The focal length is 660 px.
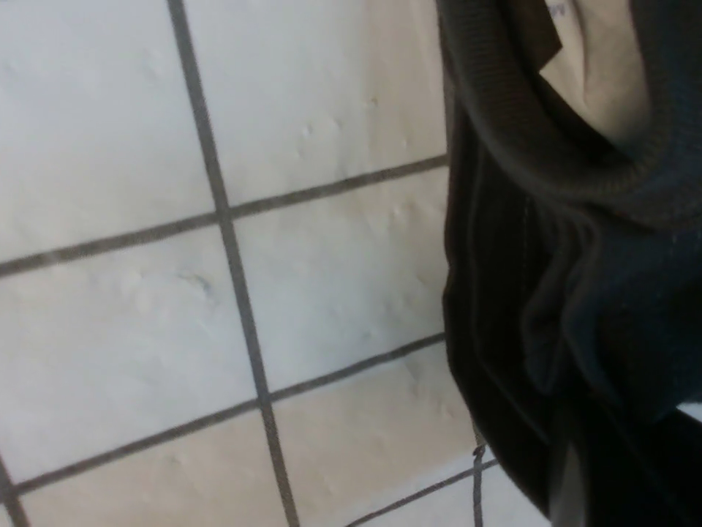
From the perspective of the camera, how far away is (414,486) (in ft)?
0.521

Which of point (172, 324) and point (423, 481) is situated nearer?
point (172, 324)

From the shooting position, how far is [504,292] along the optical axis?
0.428ft

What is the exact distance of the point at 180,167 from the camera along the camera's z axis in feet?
0.365

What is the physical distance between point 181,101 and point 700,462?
9.5 cm

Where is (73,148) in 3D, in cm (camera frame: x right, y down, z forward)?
(-4.3, -1.8, 10.4)

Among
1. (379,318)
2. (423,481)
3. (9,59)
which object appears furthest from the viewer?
(423,481)

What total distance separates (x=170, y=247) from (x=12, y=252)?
2.4 cm

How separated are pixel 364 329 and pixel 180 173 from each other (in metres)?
0.050

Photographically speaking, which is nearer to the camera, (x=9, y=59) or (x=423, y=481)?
(x=9, y=59)

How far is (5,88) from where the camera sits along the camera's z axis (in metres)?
0.097

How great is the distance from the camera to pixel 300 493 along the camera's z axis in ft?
0.477

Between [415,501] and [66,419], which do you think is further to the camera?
[415,501]

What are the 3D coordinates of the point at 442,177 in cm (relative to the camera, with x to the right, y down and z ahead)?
(1.8, -1.7, 13.3)

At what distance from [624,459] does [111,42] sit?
0.316ft

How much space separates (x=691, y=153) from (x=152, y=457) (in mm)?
105

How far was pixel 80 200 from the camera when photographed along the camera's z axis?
0.350ft

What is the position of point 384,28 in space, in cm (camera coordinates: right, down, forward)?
(0.6, -4.1, 11.7)

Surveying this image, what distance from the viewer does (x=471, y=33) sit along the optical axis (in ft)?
0.334

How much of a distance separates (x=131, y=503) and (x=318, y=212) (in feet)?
0.219

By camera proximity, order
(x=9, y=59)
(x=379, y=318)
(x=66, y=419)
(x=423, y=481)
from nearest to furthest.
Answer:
(x=9, y=59)
(x=66, y=419)
(x=379, y=318)
(x=423, y=481)

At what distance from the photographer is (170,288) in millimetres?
118

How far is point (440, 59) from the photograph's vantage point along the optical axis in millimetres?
124
